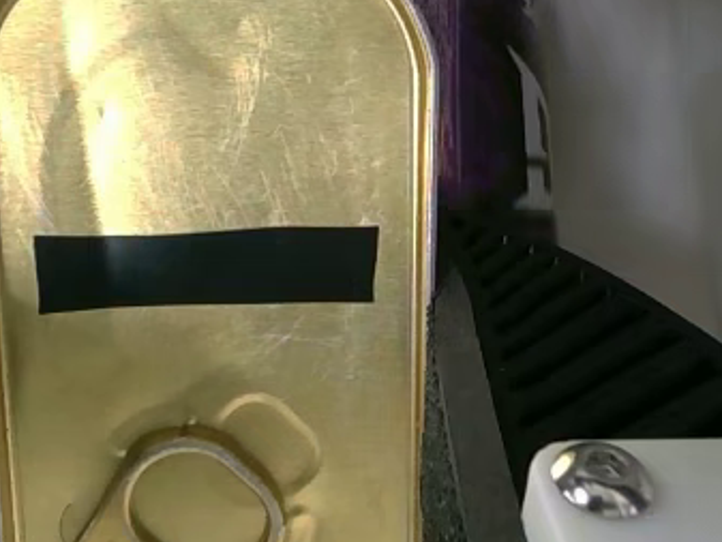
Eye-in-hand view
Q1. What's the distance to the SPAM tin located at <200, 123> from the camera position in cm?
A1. 9.6 centimetres

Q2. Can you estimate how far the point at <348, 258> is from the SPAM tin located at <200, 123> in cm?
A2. 2.4 centimetres

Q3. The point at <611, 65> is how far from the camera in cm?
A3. 27.0 centimetres

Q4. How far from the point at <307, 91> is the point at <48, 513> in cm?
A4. 6.0 centimetres

